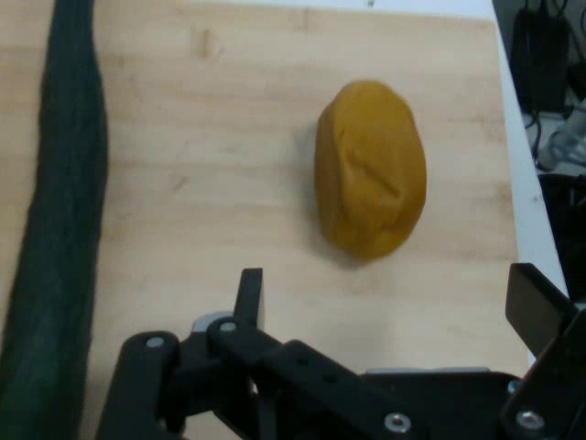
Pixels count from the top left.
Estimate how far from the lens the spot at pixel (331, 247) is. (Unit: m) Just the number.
0.295
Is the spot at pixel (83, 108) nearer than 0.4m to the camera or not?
Yes
